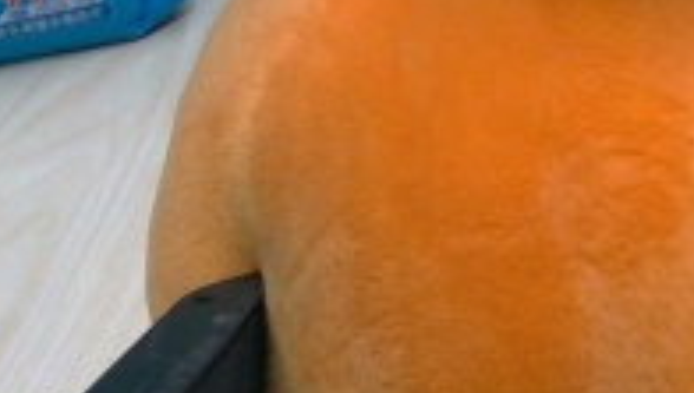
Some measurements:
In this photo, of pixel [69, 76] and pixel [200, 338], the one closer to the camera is pixel [200, 338].
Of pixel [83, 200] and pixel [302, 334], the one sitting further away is pixel [83, 200].
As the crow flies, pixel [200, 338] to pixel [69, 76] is 20.8 centimeters.
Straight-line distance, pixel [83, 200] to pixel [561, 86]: 17.8 centimeters.
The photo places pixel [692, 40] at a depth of 7.0 centimeters.
